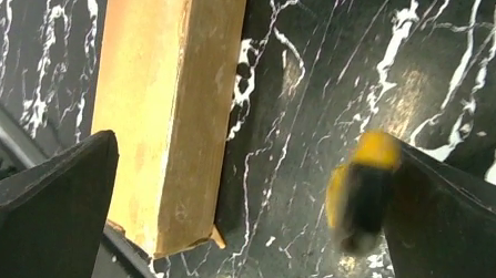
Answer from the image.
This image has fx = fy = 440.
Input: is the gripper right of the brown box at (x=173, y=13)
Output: yes
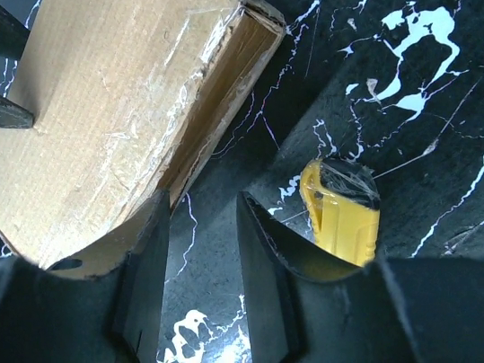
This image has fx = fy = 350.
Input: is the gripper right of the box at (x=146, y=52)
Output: yes
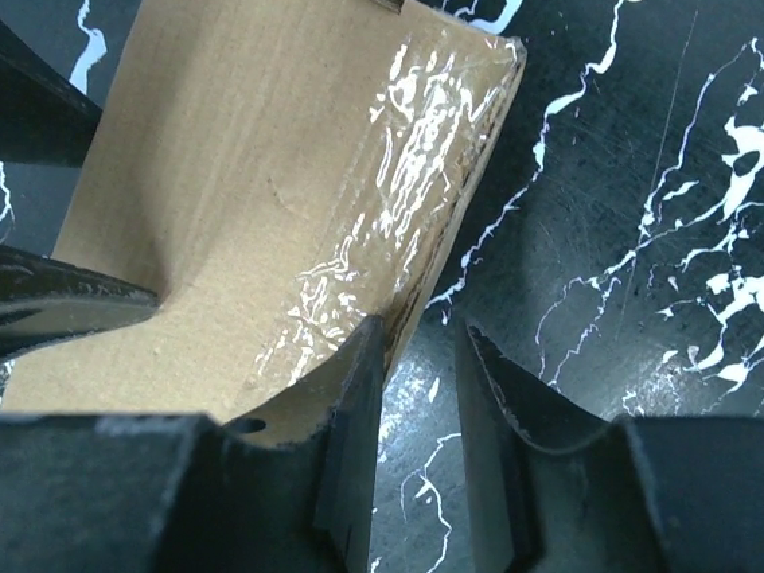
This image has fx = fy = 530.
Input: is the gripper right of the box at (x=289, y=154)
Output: yes
